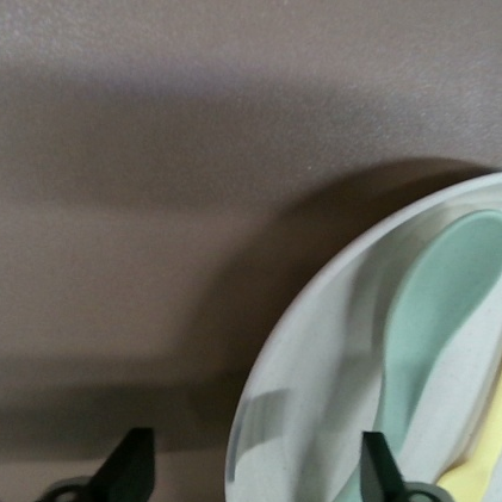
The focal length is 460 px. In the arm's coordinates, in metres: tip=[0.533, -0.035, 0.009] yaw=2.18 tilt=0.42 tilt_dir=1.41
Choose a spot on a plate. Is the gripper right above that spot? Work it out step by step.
Plate: pixel (308, 404)
Where the gripper would land: (252, 453)
Offset right in the image: about 0.024 m
Offset up in the image: about 0.013 m
Image right, in the arm's axes = (cos(yaw), sin(yaw)) = (cos(2.18), sin(2.18)) = (-0.572, 0.820)
Image up, in the arm's axes = (-sin(yaw), cos(yaw)) = (-0.820, -0.572)
Move = offset right * image right + offset up * image up = 0.024 * (-0.572, 0.820) + 0.013 * (-0.820, -0.572) = (-0.024, 0.012) m
New position = tip + move = (0.533, -0.035) + (-0.024, 0.012) = (0.509, -0.023) m
Length of the move = sqrt((-0.024)^2 + 0.012^2) = 0.027 m
Lined up (within 0.02 m)? 0.027 >= 0.02, so no
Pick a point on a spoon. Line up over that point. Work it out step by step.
Spoon: pixel (456, 271)
Where the gripper would land: (252, 453)
Offset right in the image: about 0.072 m
Offset up in the image: about 0.065 m
Image right, in the arm's axes = (cos(yaw), sin(yaw)) = (cos(2.18), sin(2.18)) = (-0.572, 0.820)
Image up, in the arm's axes = (-sin(yaw), cos(yaw)) = (-0.820, -0.572)
Move = offset right * image right + offset up * image up = 0.072 * (-0.572, 0.820) + 0.065 * (-0.820, -0.572) = (-0.094, 0.022) m
New position = tip + move = (0.533, -0.035) + (-0.094, 0.022) = (0.439, -0.013) m
Length of the move = sqrt((-0.094)^2 + 0.022^2) = 0.097 m
Lined up before the move (within 0.02 m)? 0.097 >= 0.02, so no
